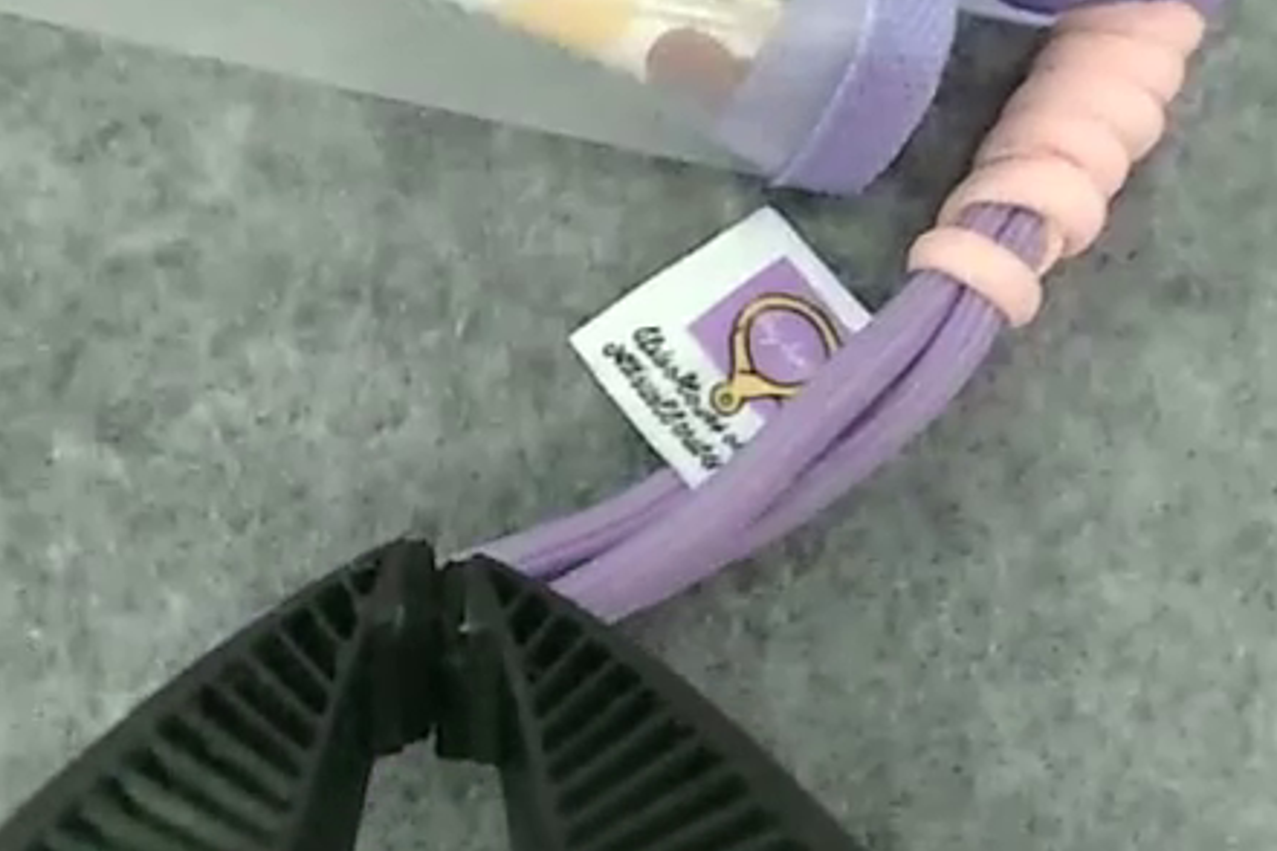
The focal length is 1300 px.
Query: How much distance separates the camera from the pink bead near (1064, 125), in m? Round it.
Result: 0.14 metres
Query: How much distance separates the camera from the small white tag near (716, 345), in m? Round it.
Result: 0.15 metres
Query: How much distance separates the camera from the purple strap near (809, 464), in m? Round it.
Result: 0.14 metres
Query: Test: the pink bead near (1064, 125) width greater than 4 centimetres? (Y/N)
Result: N
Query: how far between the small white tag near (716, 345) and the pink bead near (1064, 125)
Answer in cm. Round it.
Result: 5 centimetres
